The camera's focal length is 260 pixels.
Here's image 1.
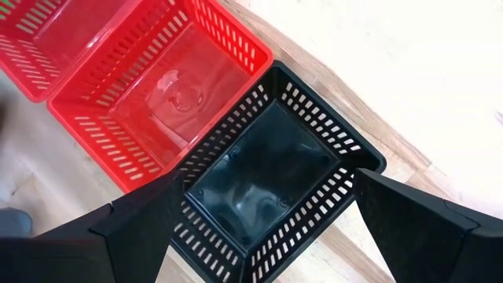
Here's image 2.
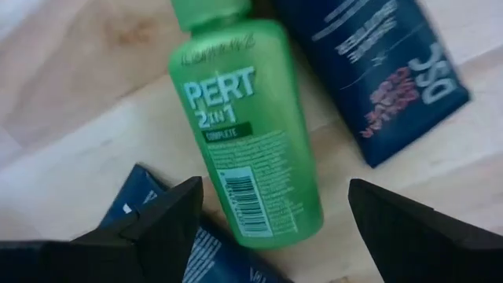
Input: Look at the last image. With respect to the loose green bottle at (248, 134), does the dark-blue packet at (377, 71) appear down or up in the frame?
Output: up
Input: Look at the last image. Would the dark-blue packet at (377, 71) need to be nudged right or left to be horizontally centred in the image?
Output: left
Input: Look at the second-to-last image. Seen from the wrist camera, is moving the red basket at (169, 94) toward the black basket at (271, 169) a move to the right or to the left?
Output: right
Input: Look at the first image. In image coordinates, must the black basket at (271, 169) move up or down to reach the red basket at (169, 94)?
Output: up
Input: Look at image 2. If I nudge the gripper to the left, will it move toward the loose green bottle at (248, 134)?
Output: yes
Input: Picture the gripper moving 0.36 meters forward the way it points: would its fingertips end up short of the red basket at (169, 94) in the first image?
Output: no
